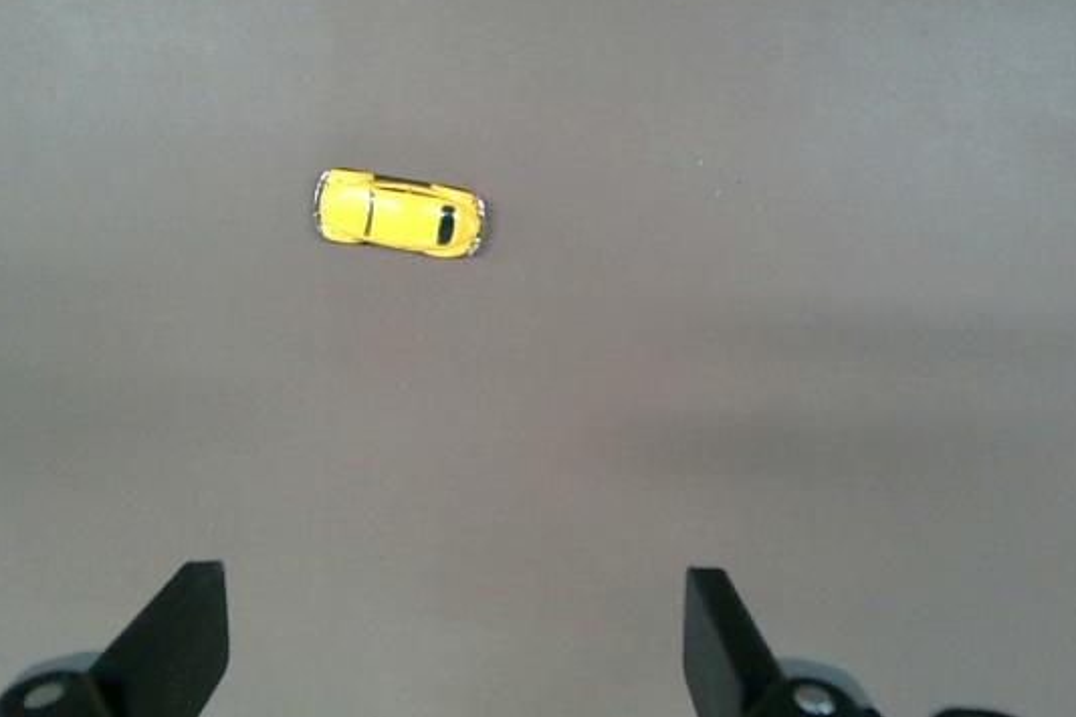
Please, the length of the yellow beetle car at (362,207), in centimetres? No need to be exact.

11 centimetres.

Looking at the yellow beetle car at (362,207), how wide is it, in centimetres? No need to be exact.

4 centimetres.

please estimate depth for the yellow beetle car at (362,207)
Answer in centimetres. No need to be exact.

50 centimetres.

